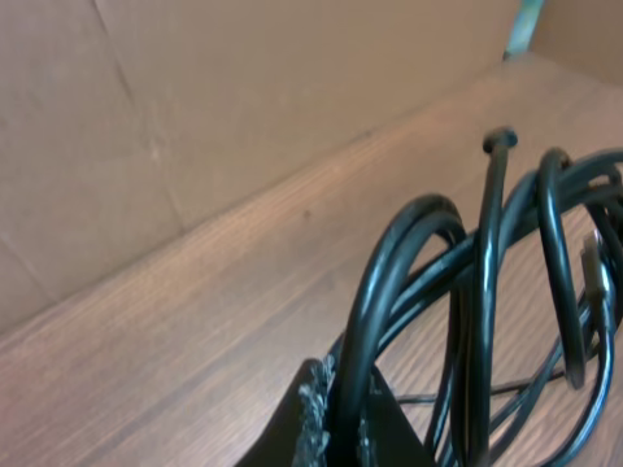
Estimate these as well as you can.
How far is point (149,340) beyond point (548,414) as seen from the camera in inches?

3 inches

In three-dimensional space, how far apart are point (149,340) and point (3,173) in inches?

7 inches

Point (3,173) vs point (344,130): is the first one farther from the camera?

Nope

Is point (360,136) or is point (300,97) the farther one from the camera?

Point (360,136)

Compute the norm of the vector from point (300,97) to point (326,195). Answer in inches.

5 inches

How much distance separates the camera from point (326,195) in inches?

21 inches

